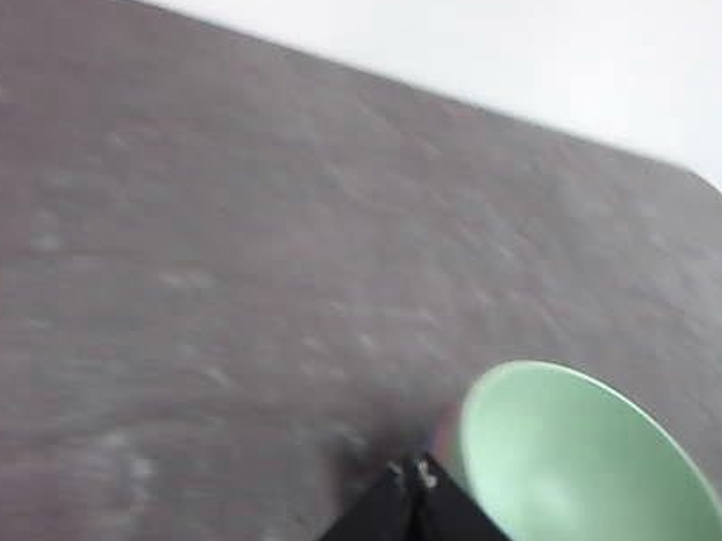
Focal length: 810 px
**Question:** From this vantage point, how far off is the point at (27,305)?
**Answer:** 426 millimetres

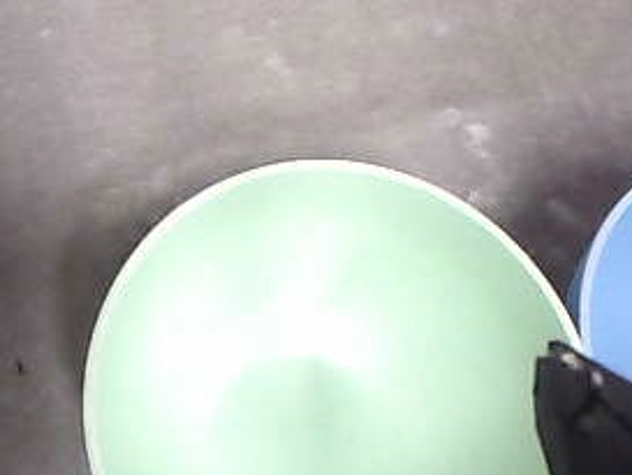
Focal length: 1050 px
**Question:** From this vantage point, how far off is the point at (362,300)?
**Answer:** 371 millimetres

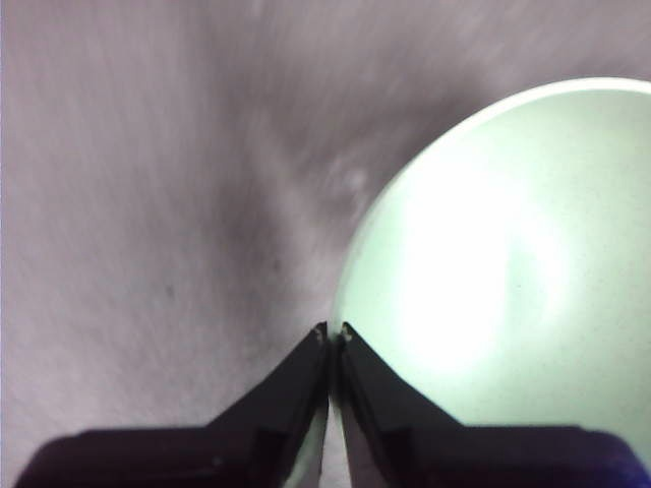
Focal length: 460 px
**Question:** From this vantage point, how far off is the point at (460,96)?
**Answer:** 345 millimetres

